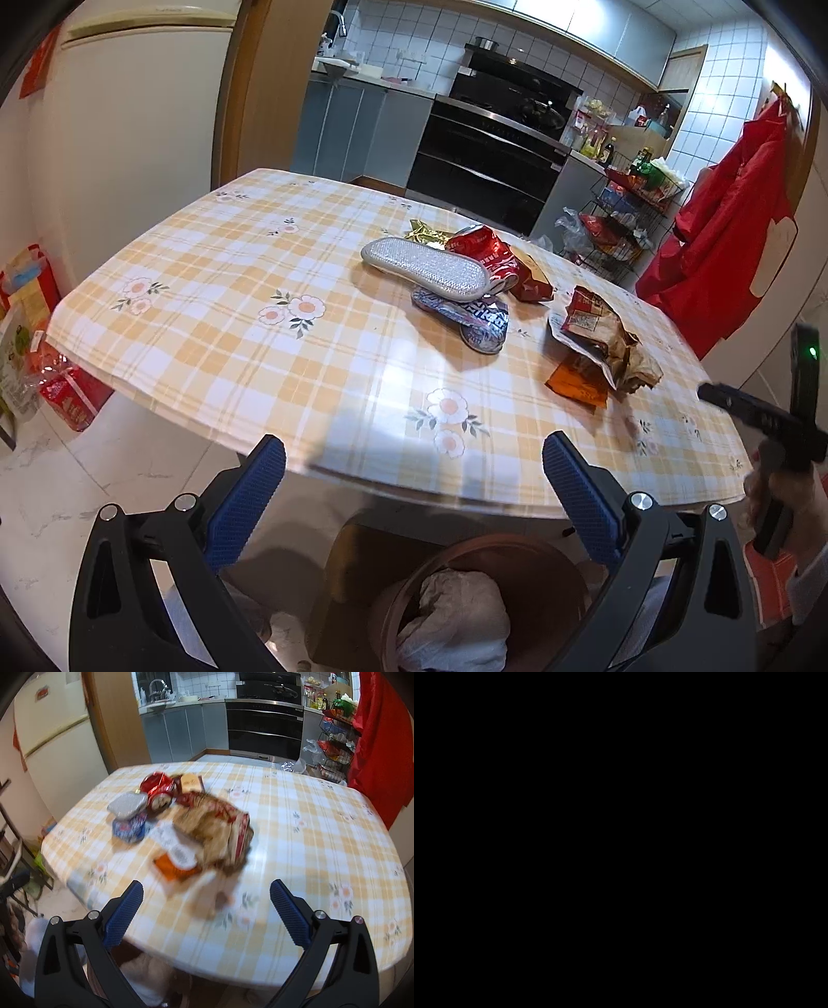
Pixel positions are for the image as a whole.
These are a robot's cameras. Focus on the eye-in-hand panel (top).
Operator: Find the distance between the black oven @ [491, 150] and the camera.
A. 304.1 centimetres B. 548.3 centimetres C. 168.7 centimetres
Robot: C
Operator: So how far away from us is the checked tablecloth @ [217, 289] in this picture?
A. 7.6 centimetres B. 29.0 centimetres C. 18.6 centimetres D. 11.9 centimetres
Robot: B
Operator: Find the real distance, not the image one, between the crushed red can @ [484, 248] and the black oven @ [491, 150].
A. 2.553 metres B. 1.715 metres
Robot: B
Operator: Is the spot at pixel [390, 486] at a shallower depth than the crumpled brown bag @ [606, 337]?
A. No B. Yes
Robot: B
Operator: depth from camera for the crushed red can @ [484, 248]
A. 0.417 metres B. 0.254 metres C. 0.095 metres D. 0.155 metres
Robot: A
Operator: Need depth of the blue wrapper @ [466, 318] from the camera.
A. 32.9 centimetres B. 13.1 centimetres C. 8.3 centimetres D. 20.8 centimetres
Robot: A
